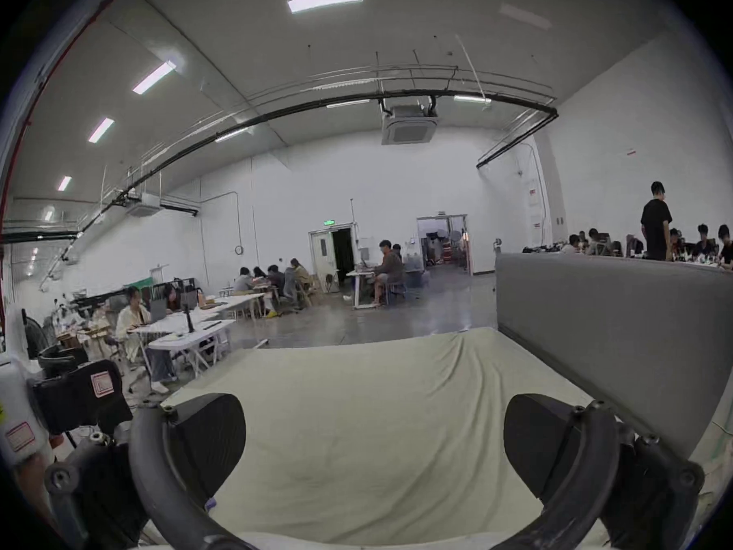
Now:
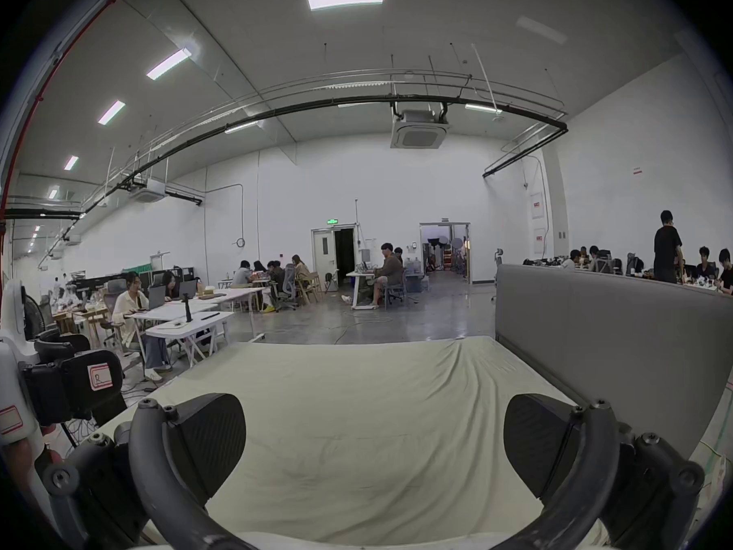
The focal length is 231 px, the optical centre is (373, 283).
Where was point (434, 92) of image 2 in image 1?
[422, 86]
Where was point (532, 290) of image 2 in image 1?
[531, 277]
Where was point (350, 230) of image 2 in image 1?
[347, 230]
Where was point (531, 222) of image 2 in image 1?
[527, 209]
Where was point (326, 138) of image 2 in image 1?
[317, 139]
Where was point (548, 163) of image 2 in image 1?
[541, 150]
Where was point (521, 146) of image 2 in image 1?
[513, 134]
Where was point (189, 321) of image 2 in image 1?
[191, 332]
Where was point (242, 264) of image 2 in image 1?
[242, 271]
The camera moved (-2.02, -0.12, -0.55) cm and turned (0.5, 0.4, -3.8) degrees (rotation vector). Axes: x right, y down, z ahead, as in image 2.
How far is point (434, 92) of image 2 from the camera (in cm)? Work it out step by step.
Same point in image 1: (422, 86)
Lens distortion: too large to triangulate
Estimated depth: about 417.4 cm
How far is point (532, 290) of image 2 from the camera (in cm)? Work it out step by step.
Same point in image 1: (531, 277)
Lens distortion: too large to triangulate
Estimated depth: about 101.4 cm
